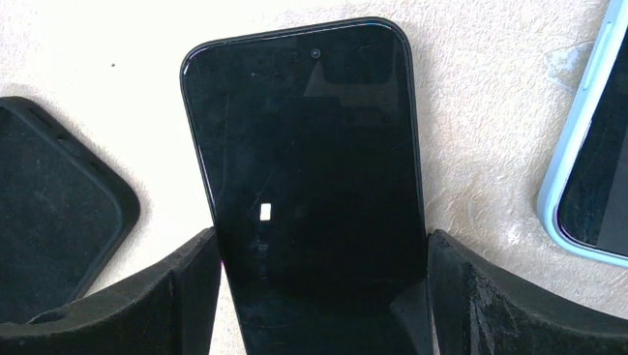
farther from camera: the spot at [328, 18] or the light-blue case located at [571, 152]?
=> spot at [328, 18]
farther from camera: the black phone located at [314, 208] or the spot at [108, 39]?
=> spot at [108, 39]
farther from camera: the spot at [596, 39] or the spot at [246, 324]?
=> spot at [246, 324]
